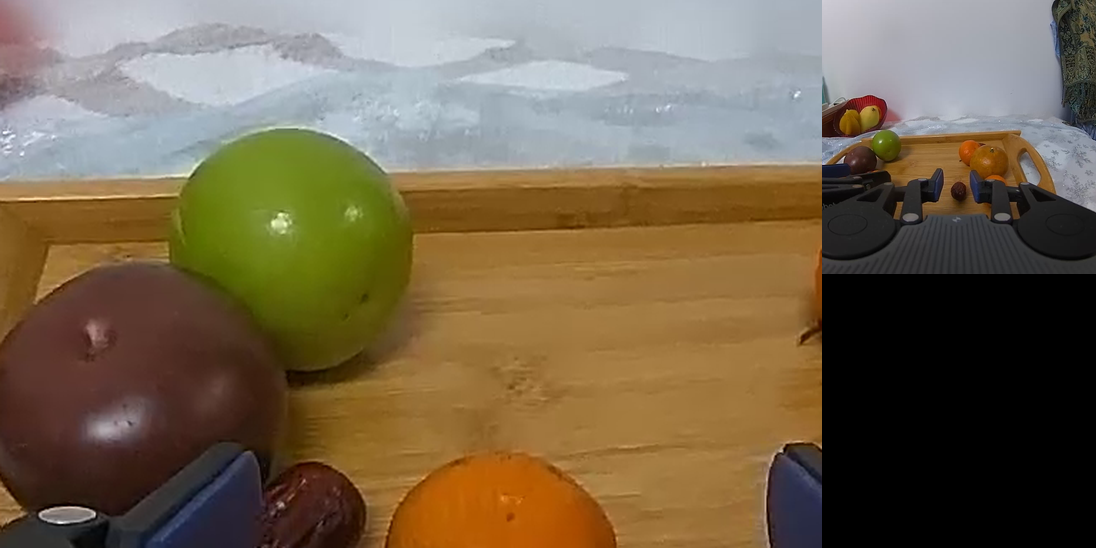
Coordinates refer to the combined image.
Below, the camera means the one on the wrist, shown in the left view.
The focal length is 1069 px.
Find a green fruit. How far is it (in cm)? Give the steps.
Location: (296, 249)
Edge pixels: (211, 154), (391, 322)
Apparent span = √((391 - 211)² + (322 - 154)²) = 246 px
Real span ≈ 5.9 cm
Distance from the camera = focal length × real span / apparent span = 1069 × 5.9 / 246 = 25.6 cm
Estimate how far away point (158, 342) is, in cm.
19.9
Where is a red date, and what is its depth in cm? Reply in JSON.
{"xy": [307, 531], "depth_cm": 19.5}
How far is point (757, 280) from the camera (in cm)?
32.6
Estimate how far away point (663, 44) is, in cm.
66.9
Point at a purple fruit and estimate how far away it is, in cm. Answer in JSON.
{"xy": [129, 389], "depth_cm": 19.1}
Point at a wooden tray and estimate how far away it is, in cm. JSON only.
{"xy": [671, 360], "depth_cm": 28.4}
